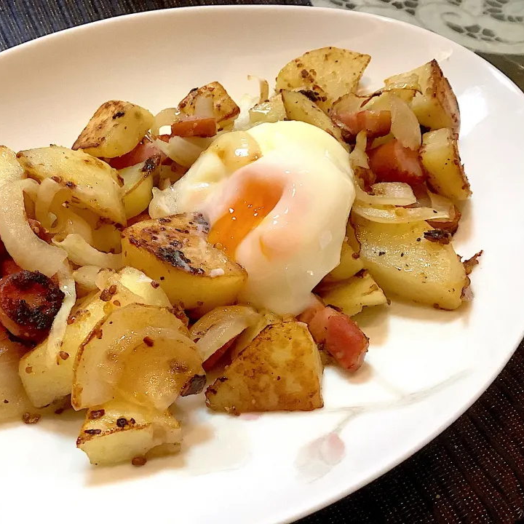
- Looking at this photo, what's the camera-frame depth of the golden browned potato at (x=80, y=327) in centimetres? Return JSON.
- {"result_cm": 24.6}
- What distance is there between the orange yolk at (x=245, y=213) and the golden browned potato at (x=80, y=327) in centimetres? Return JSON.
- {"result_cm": 7.0}
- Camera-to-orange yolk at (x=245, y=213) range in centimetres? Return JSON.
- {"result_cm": 27.7}
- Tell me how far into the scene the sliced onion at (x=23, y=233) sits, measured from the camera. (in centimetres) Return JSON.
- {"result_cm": 26.1}
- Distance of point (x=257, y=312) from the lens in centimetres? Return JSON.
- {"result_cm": 26.8}
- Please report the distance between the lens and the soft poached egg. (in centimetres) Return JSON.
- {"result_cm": 27.4}
